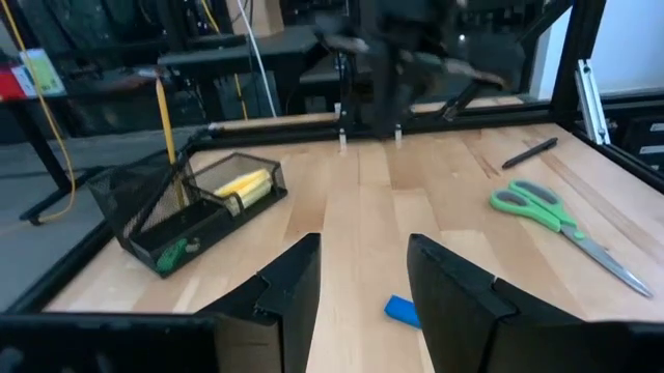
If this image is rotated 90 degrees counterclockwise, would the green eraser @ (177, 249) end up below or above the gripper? below
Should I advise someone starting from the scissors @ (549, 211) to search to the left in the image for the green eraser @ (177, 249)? yes
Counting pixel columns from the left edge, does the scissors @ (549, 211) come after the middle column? yes
